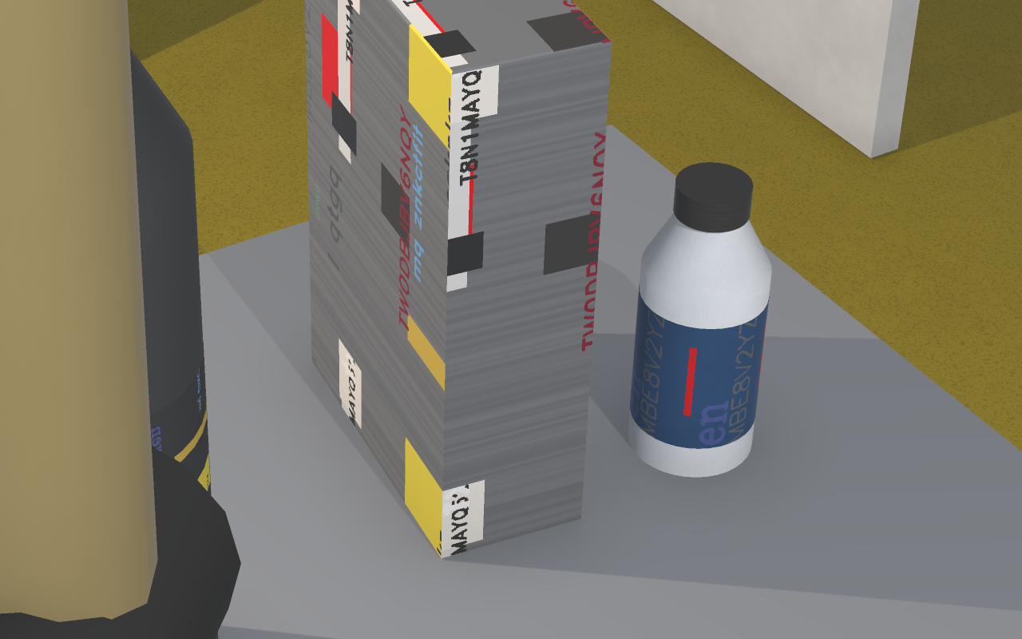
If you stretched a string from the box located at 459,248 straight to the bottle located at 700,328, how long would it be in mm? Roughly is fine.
The 3D distance between the box located at 459,248 and the bottle located at 700,328 comes to 129 millimetres.
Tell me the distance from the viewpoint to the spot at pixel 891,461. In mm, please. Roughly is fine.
In camera coordinates, the spot at pixel 891,461 has a depth of 1012 millimetres.
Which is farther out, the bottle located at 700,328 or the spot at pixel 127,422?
Ranking the bottle located at 700,328 and the spot at pixel 127,422 by depth, the farther comes out as the bottle located at 700,328.
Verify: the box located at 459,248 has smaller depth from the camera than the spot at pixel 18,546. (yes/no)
no
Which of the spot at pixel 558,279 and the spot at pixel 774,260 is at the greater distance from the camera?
For the spot at pixel 558,279 versus the spot at pixel 774,260, the deeper object is the spot at pixel 774,260.
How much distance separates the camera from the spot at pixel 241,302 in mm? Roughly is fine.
The distance from the camera to the spot at pixel 241,302 is 1088 millimetres.
